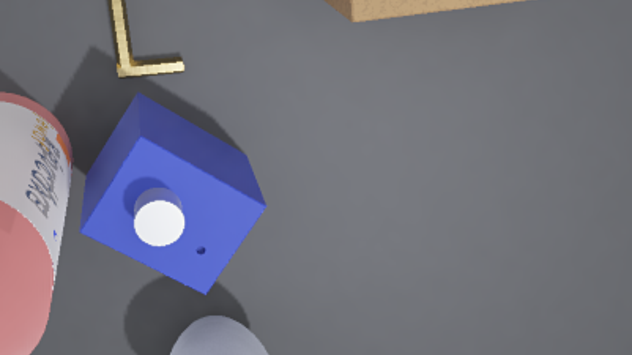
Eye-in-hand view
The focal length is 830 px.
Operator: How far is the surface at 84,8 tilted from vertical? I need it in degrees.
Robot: Approx. 90 degrees.
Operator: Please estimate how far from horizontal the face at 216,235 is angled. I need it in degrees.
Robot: Approx. 0 degrees.
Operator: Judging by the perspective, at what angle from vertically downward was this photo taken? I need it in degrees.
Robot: Approx. 24 degrees.
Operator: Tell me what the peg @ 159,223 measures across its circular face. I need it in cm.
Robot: Approx. 2.0 centimetres.
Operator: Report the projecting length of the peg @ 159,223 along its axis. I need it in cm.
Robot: Approx. 1.5 centimetres.
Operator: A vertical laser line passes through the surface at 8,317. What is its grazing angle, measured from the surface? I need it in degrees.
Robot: Approx. 26 degrees.
